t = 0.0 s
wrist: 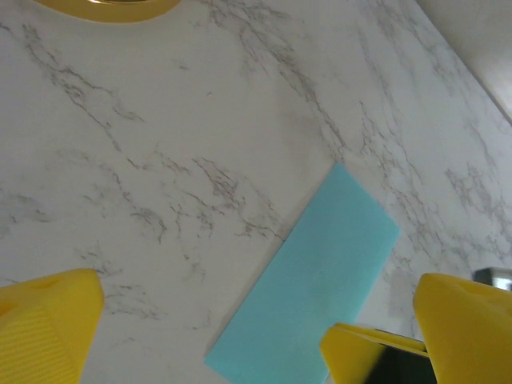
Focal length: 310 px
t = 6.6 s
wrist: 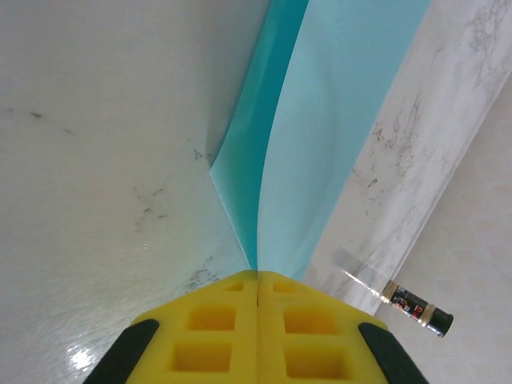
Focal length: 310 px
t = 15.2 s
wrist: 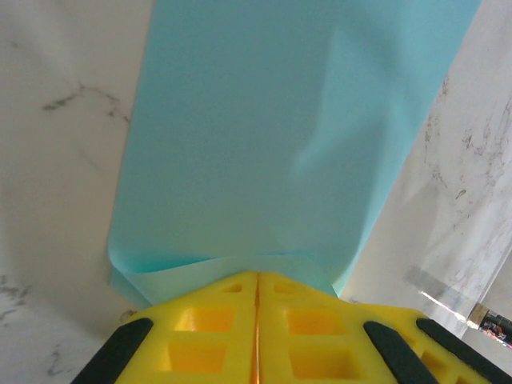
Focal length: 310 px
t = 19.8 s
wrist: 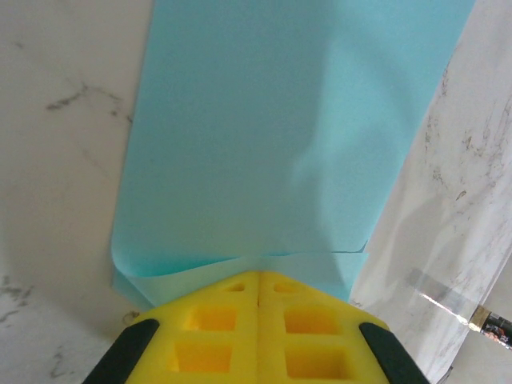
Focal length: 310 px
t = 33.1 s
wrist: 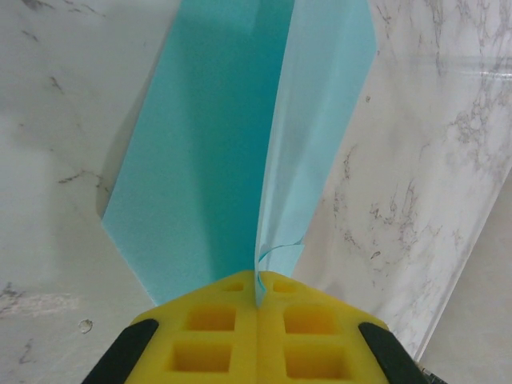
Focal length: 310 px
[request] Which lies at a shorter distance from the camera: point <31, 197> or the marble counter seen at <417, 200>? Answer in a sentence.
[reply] Of the two, point <31, 197> and the marble counter seen at <417, 200>, the one nearest the camera is point <31, 197>.
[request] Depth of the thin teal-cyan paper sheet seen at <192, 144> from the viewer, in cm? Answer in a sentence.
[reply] In this image, the depth of the thin teal-cyan paper sheet seen at <192, 144> is roughly 9.9 cm.
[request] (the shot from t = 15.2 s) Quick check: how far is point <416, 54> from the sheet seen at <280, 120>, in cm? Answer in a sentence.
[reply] The actual distance between point <416, 54> and the sheet seen at <280, 120> is close to 6.0 cm.
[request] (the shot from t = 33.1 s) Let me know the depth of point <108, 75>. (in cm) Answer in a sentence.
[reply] The distance between the lens and point <108, 75> is 7.7 cm.
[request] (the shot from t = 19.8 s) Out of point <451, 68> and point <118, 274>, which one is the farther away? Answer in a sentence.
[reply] Of point <451, 68> and point <118, 274>, the more distant from the viewpoint is point <451, 68>.
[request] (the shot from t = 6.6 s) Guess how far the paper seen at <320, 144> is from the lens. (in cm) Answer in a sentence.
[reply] The depth of the paper seen at <320, 144> is 13.0 cm.
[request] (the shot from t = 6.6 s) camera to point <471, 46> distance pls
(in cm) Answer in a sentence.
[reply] Measured from the camera, point <471, 46> is 24.4 cm away.
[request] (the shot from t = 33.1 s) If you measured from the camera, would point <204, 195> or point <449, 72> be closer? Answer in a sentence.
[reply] Comparing how far point <204, 195> and point <449, 72> are from the camera, the nearer is point <204, 195>.
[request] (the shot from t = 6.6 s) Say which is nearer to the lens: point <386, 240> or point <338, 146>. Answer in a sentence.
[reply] Between point <386, 240> and point <338, 146>, the one more in the foreground is point <338, 146>.
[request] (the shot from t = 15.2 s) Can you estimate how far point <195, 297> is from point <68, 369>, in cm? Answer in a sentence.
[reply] The distance separating point <68, 369> and point <195, 297> is roughly 2.9 cm.
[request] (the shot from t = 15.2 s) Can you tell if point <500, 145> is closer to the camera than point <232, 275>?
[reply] no
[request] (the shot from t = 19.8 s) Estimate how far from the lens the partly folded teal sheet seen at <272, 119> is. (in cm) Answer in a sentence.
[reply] The distance between the lens and the partly folded teal sheet seen at <272, 119> is 7.3 cm.
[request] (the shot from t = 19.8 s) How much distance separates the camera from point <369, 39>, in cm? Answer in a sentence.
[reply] The camera depth at point <369, 39> is 8.4 cm.
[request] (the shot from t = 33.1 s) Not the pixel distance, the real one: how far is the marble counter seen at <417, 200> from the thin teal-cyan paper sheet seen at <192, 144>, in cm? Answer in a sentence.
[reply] The distance from the marble counter seen at <417, 200> to the thin teal-cyan paper sheet seen at <192, 144> is 22.5 cm.
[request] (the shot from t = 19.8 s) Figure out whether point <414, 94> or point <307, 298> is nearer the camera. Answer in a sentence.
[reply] Comparing how far point <307, 298> and point <414, 94> are from the camera, the nearer is point <307, 298>.
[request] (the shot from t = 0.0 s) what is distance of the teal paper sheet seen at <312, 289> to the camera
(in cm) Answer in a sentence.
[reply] The camera is separated from the teal paper sheet seen at <312, 289> by 25.8 cm.
